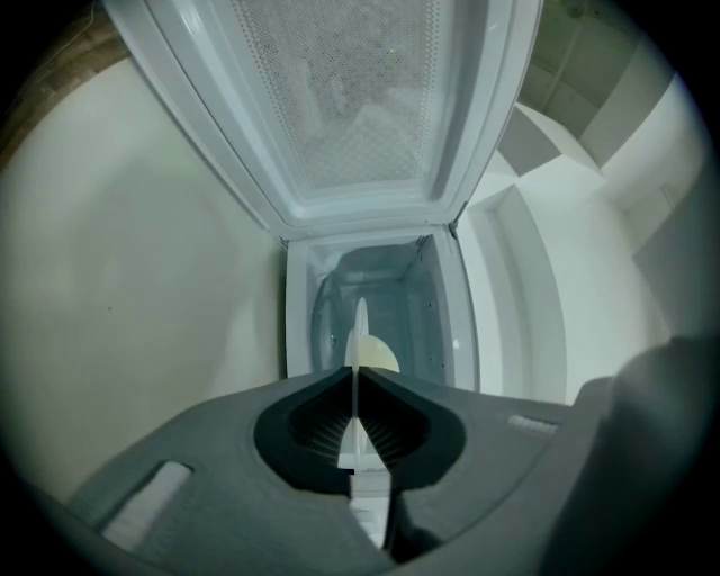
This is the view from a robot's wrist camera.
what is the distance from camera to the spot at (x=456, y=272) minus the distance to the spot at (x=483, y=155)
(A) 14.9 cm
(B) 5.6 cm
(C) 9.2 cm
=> C
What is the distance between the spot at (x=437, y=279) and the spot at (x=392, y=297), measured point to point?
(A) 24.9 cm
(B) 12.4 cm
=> A
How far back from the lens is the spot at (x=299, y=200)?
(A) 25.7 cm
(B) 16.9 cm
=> B
